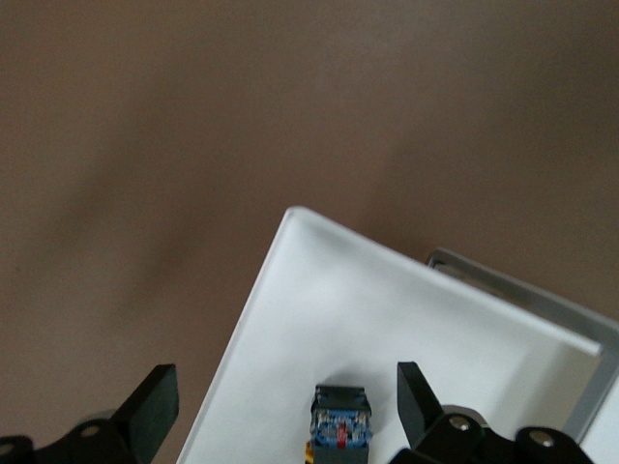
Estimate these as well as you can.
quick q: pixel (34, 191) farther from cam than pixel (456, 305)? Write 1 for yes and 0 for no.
1
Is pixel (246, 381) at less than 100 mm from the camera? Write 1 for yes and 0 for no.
0
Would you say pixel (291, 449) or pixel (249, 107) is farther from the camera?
Comparing pixel (291, 449) with pixel (249, 107), the object at greater depth is pixel (249, 107).
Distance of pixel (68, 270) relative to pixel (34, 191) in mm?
distance from pixel (34, 191) to pixel (68, 270) is roughly 103 mm
